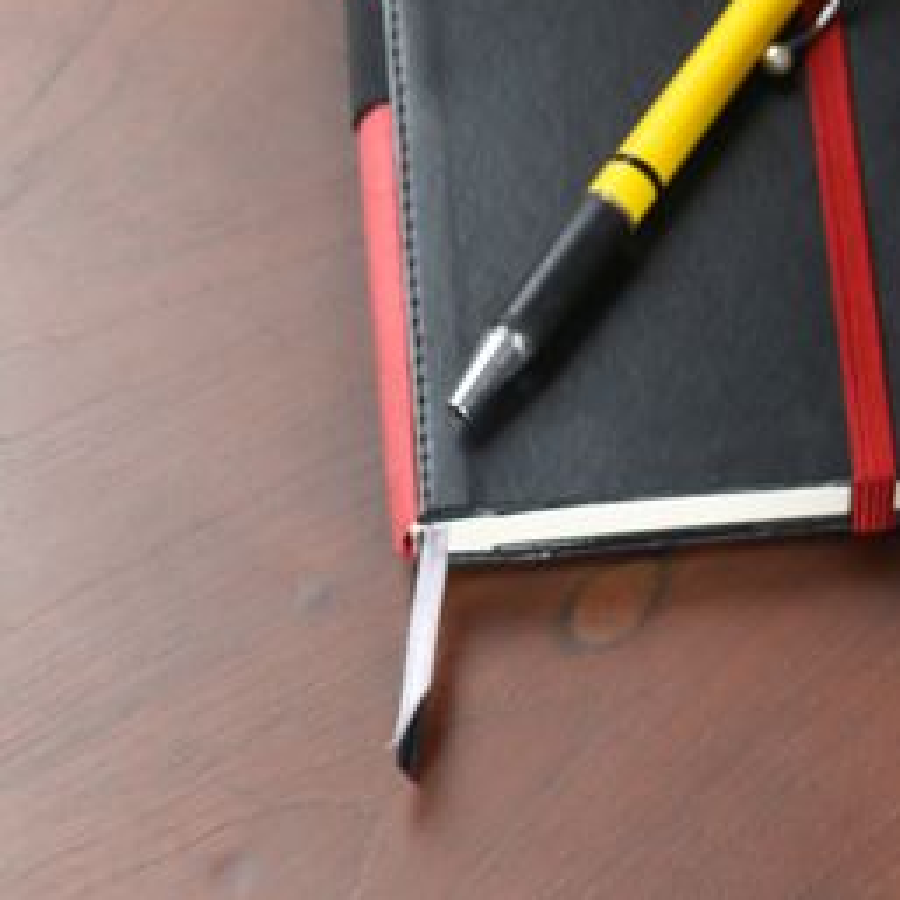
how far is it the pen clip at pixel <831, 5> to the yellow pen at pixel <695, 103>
around 3.5 cm
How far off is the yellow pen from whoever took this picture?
around 63.0 cm
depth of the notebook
around 62.6 cm
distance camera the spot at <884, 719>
around 59.4 cm
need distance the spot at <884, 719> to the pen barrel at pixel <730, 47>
around 11.7 cm
